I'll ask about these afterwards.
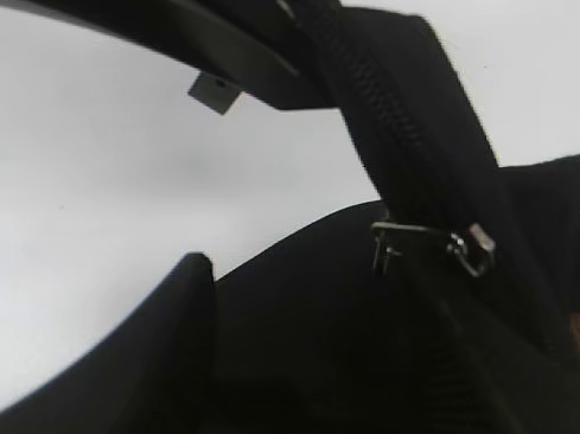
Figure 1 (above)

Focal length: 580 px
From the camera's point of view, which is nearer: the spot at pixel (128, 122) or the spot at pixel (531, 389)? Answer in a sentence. Pretty sure it's the spot at pixel (531, 389).
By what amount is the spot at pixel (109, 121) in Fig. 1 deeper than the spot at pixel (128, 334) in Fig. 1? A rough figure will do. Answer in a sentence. Depth difference is 19 cm.
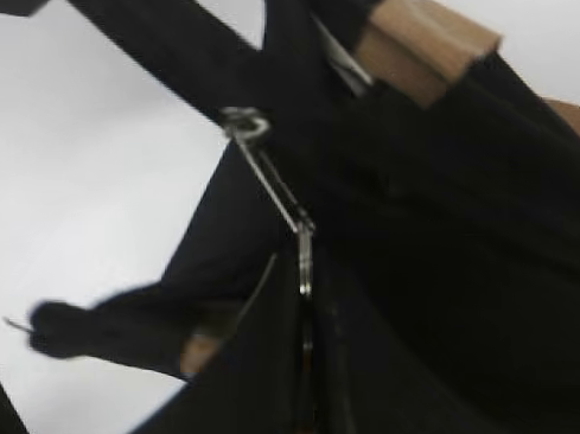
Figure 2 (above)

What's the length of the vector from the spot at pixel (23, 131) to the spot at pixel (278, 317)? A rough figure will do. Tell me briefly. Approximately 26 cm.
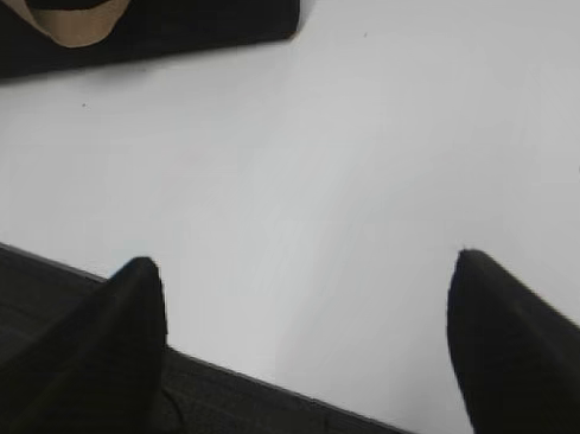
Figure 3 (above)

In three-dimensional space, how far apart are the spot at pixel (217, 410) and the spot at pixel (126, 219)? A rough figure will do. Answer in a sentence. I'd say 86 cm.
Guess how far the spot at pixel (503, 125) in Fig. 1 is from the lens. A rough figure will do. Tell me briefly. Roughly 32 cm.
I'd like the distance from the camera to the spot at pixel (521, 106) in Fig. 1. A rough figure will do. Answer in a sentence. Its depth is about 32 cm.
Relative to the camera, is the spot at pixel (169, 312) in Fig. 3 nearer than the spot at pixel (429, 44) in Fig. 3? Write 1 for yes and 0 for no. 1
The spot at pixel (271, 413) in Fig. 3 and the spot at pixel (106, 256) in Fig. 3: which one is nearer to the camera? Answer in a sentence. The nearer one is the spot at pixel (106, 256) in Fig. 3.
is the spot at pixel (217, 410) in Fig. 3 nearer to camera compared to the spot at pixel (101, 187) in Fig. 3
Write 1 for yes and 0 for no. 0
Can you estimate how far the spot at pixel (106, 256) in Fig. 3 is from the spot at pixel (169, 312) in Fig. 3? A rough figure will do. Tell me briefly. Estimated: 5 cm.
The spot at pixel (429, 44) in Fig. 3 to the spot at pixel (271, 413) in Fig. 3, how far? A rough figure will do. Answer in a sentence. I'd say 88 cm.
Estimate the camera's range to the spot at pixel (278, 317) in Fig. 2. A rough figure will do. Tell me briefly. Around 9 cm.
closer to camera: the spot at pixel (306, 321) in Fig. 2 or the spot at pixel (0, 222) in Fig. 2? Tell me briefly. the spot at pixel (306, 321) in Fig. 2
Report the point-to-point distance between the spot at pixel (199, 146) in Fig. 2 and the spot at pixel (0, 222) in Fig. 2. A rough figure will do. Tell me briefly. Around 11 cm.
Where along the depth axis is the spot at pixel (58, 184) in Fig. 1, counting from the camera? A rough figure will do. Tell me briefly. 27 cm or so.
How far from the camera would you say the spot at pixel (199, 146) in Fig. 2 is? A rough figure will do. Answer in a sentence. The camera is 30 cm from the spot at pixel (199, 146) in Fig. 2.
